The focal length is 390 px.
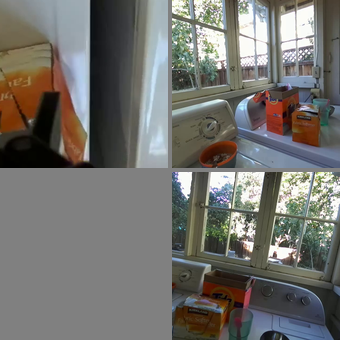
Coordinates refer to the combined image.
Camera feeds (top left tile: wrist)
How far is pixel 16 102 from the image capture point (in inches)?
14.28

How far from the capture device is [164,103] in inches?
20.46

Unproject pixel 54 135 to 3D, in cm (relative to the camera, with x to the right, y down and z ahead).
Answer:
(-1.0, 1.7, 13.4)

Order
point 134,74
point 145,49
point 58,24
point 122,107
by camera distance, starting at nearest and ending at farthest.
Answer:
point 58,24 → point 145,49 → point 134,74 → point 122,107

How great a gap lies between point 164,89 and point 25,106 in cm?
21.5

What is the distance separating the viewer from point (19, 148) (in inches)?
4.47

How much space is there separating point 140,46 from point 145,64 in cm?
2.4

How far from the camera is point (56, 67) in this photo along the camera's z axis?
1.414 ft

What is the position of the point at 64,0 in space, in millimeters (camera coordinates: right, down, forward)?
(-20, -89, 416)

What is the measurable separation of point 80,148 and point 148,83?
126 millimetres

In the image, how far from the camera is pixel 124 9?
18.96 inches

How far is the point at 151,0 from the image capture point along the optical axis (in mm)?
428

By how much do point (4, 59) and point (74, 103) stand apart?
0.374 feet

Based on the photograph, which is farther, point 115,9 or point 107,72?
point 107,72

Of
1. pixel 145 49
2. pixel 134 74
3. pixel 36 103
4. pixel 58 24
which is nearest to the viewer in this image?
pixel 36 103

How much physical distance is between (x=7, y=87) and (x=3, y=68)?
3.7 centimetres

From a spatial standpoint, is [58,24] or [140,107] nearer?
[58,24]

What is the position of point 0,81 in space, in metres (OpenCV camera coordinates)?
(-0.083, -0.003, 0.396)

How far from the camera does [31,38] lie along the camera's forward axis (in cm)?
43.8

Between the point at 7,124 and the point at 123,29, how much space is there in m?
0.223

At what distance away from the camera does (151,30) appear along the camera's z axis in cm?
44.9

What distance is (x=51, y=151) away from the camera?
114 millimetres

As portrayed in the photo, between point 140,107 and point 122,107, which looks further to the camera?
point 122,107
